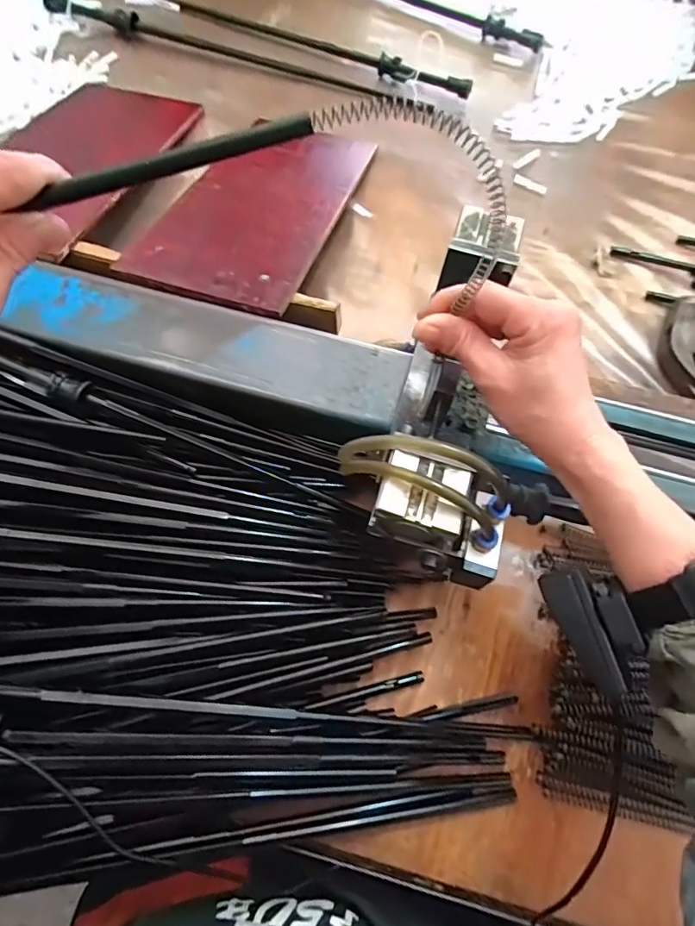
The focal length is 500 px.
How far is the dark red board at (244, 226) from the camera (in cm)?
55.4
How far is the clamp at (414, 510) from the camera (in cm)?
32.1
